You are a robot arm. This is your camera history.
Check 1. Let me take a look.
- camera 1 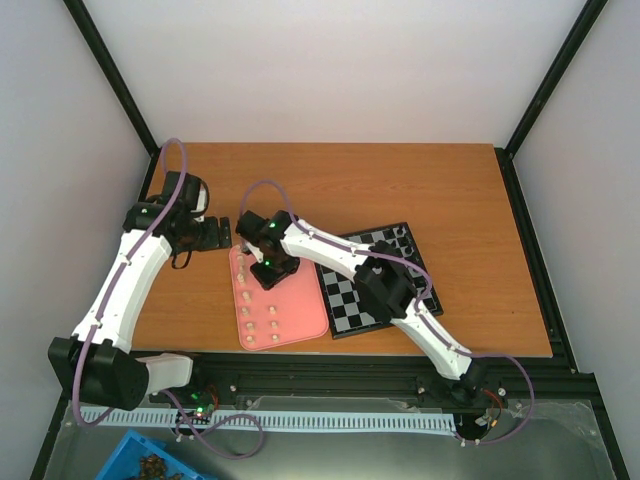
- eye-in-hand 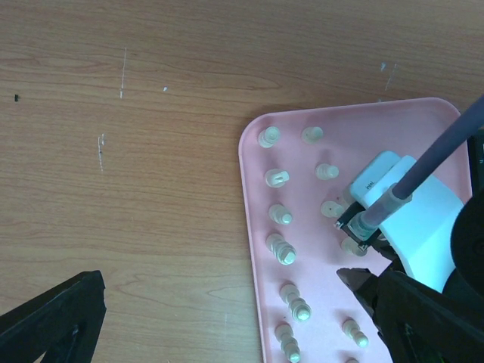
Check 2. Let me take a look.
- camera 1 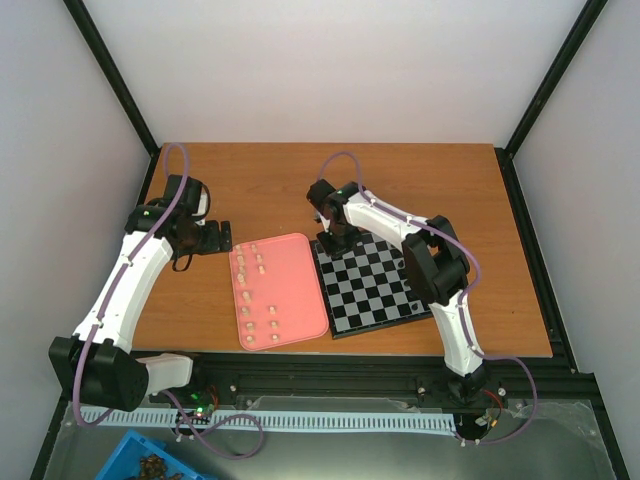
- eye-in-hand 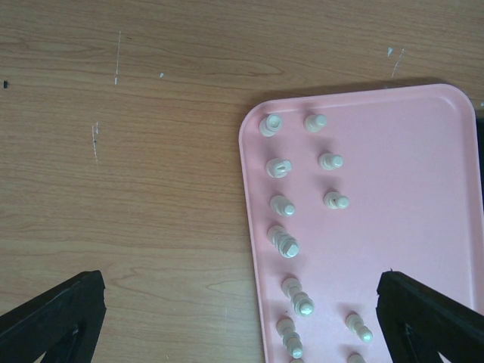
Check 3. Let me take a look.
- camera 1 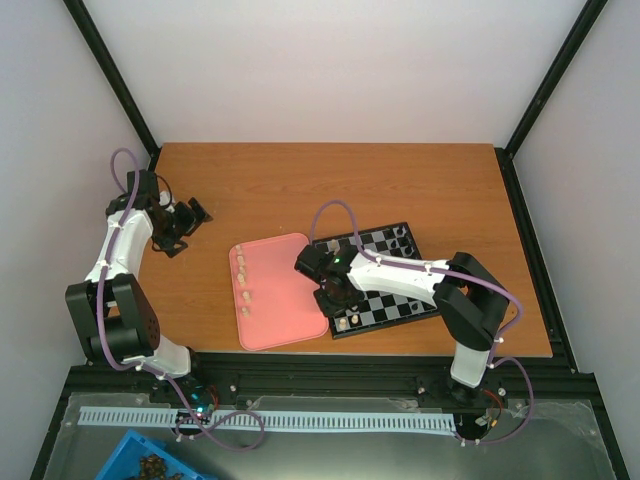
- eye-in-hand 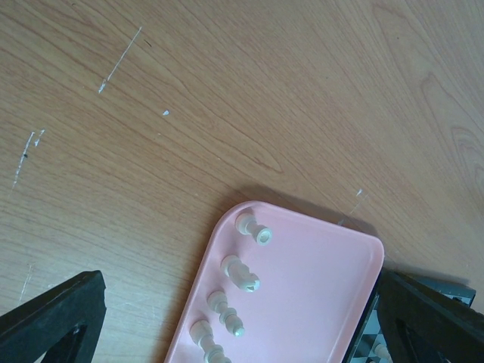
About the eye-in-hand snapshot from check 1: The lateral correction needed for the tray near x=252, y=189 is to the right.
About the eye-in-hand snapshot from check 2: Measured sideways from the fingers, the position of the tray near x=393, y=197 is 14.5 cm to the right.
